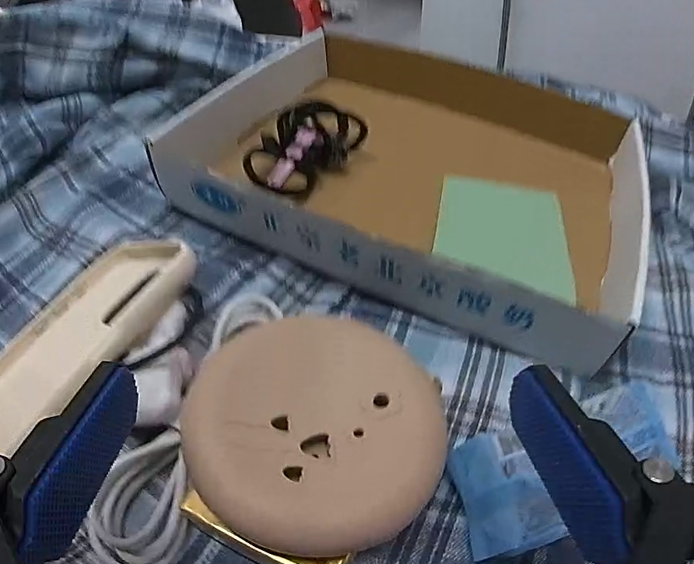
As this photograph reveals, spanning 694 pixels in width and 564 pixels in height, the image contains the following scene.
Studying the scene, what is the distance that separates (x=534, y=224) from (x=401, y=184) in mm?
80

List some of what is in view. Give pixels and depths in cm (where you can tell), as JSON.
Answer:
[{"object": "green sheet", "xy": [504, 243], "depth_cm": 23.0}, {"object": "white cable", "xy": [141, 500]}, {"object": "blue plaid shirt", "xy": [26, 180], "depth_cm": 26.3}, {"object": "blue tissue pack", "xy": [523, 483], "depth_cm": 13.2}, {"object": "cream phone case", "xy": [64, 359], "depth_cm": 18.1}, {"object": "shallow cardboard box", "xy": [384, 274], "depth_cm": 20.3}]

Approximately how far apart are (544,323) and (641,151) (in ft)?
0.470

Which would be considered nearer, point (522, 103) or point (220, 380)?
point (220, 380)

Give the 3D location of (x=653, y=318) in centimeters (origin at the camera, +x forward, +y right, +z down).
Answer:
(20.7, 15.5, 2.2)

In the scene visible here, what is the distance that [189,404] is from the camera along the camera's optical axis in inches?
5.48

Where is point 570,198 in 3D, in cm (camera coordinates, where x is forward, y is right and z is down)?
(26.5, 13.6, -4.7)

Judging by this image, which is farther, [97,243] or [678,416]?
[97,243]

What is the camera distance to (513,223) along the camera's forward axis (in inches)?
9.57

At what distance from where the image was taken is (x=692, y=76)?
0.980 meters

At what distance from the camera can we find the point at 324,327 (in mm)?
161

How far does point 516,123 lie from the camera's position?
1.011ft

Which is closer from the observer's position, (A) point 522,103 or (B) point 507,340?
(B) point 507,340

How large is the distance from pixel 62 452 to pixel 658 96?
1478 millimetres

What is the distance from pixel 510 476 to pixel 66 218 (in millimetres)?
264

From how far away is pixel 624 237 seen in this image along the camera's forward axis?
0.705 ft

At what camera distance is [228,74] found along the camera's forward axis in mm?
323

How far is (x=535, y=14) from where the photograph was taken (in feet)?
3.583
